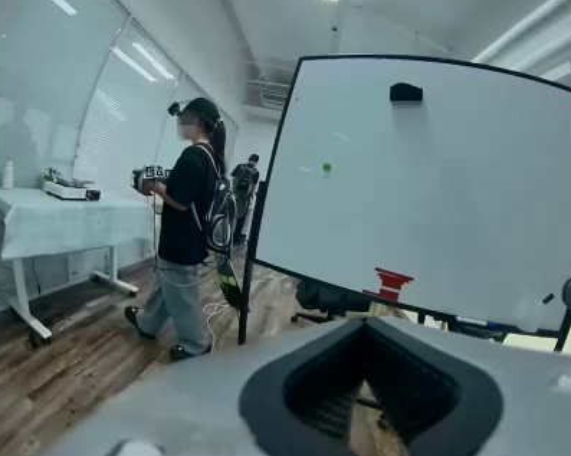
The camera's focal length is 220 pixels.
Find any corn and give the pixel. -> I'd need a view that shows the corn, and this one doesn't.
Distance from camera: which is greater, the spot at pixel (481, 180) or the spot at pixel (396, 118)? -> the spot at pixel (396, 118)
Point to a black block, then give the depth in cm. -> (404, 95), 57.1 centimetres
